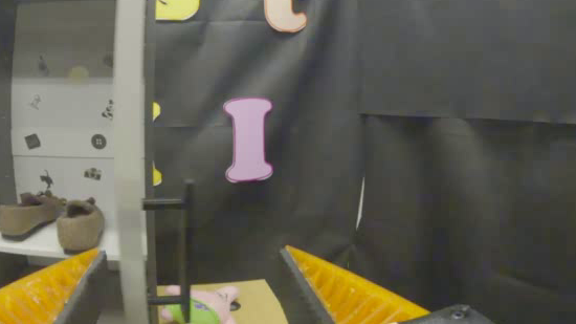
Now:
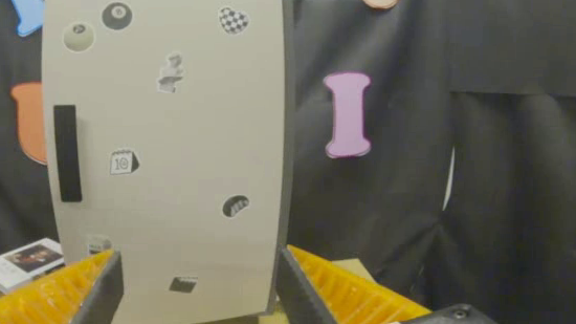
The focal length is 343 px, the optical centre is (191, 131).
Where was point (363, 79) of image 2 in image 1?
[265, 104]
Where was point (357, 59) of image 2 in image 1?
[260, 83]
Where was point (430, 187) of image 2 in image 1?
[341, 209]
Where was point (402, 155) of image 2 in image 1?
[310, 179]
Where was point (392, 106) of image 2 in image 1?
[297, 130]
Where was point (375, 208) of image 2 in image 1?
[280, 229]
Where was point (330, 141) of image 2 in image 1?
[230, 165]
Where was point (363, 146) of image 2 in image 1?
[265, 170]
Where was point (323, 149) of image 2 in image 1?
[223, 173]
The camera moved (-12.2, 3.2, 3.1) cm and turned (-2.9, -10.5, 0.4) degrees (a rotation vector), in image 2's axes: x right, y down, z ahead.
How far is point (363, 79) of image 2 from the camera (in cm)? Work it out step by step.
Match in image 1: (265, 104)
Lens distortion: too large to triangulate
Depth ~ 101.7 cm
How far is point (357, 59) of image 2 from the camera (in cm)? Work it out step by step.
Match in image 1: (260, 83)
Lens distortion: too large to triangulate
Depth ~ 101.3 cm
